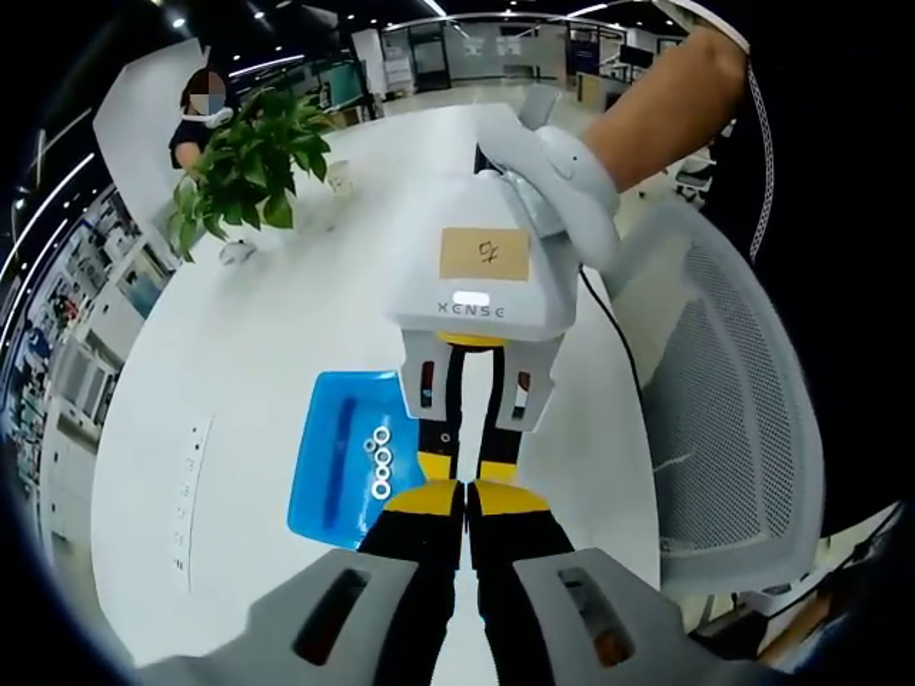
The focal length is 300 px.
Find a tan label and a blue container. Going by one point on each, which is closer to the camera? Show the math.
Tan label: pixel (475, 253), depth: about 8.3 cm
Blue container: pixel (335, 508), depth: about 25.4 cm
Compare the depths: 8.3 < 25.4
Closer: tan label
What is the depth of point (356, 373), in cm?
28.6
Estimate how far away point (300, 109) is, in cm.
37.2
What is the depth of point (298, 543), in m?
0.232
